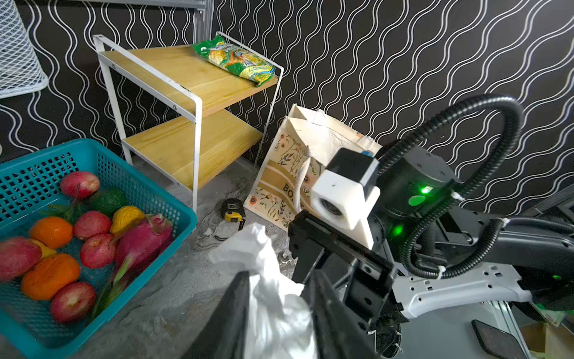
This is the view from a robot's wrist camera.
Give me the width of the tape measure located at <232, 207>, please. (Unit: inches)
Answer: 3.0in
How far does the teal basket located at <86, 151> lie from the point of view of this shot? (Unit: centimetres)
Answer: 47.5cm
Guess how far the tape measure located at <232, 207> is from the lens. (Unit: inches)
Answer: 22.4in
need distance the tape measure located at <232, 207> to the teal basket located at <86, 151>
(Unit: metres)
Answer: 0.363m
